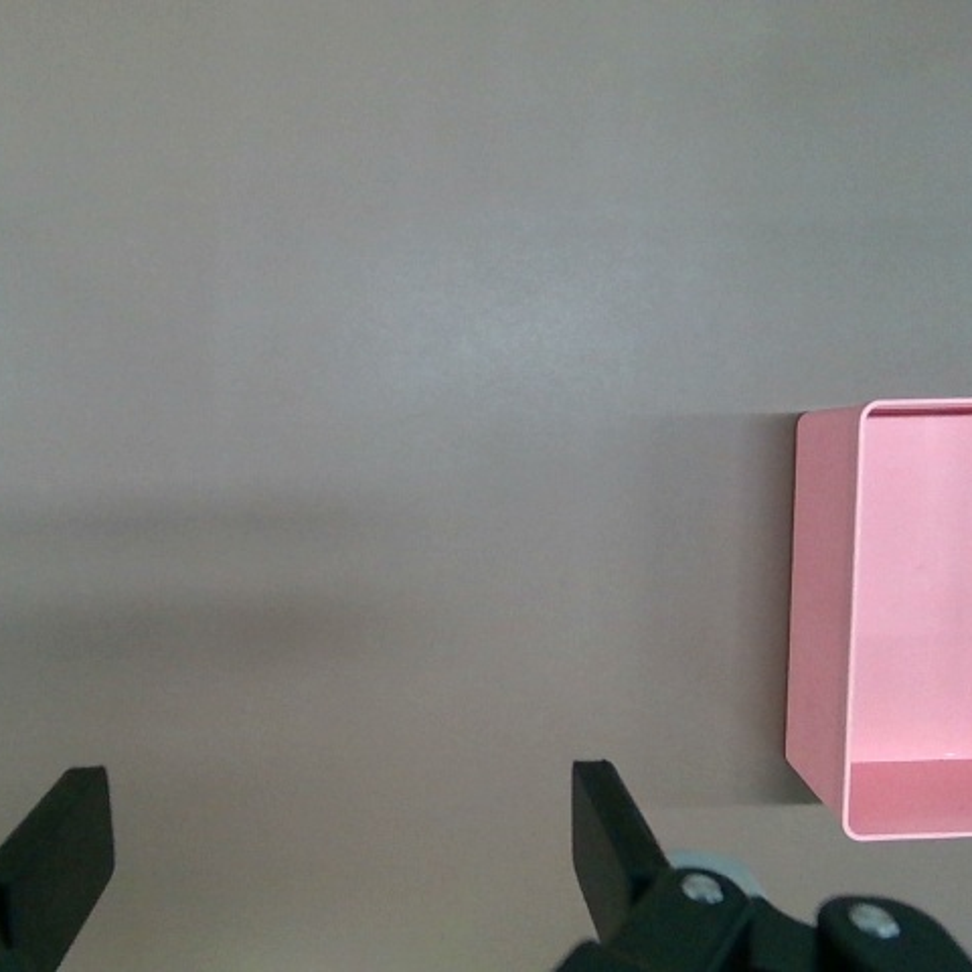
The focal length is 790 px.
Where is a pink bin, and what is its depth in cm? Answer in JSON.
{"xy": [916, 495], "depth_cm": 63.3}
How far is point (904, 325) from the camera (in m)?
0.622
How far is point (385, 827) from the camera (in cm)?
65.6
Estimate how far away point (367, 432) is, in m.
0.623
